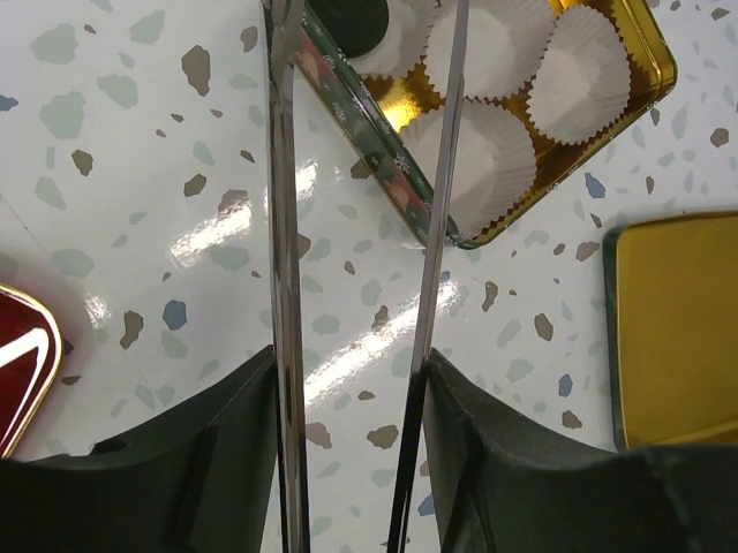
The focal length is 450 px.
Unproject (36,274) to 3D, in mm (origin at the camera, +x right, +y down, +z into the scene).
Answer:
(-165, -3, 215)

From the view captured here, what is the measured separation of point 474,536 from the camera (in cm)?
7.2

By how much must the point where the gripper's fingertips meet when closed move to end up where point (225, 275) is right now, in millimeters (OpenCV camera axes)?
(-73, -27, 93)

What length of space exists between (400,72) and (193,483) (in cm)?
22.7

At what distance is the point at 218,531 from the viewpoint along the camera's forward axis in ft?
0.267

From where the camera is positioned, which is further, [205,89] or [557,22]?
[557,22]

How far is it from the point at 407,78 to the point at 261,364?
0.607ft

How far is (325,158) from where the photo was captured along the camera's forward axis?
9.95 inches

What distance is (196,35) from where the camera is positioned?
230 mm

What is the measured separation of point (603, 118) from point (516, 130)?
0.060 meters

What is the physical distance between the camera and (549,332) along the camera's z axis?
0.992 feet

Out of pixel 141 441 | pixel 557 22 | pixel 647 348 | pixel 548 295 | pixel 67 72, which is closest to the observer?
pixel 141 441

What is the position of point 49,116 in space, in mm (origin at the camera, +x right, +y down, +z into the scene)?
(-157, -78, 213)

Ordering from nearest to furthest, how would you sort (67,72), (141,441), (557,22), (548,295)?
(141,441), (67,72), (557,22), (548,295)

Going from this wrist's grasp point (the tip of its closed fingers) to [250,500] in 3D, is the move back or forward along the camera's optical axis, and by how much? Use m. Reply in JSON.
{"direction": "back", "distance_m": 0.046}

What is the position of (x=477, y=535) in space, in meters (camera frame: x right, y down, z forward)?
(0.016, 0.040, 0.070)

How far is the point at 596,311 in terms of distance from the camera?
313 mm

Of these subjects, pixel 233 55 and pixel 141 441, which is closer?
pixel 141 441

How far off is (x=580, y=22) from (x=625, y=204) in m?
0.124

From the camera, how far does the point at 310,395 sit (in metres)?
0.258

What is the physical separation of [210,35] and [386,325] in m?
0.184

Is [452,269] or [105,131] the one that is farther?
[452,269]

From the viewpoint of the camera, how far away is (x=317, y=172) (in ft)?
0.826

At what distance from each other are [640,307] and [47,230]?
14.48 inches

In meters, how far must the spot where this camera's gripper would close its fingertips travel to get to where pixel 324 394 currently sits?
0.121

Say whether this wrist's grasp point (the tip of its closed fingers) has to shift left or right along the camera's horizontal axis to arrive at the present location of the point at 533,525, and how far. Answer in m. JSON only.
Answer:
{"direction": "right", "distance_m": 0.027}

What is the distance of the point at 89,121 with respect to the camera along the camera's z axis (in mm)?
218
